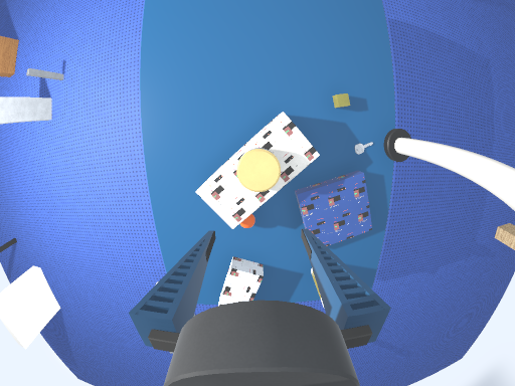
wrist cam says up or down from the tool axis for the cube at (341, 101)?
up

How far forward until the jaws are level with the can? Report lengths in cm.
26.1

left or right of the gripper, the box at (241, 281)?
left

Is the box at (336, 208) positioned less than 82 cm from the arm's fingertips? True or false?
true

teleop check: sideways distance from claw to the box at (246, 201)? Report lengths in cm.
left 2.1

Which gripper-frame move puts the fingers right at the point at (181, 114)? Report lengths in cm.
left 18.2, then up 12.0, then forward 37.7

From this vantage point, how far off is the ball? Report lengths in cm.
53.7

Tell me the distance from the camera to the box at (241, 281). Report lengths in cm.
56.1

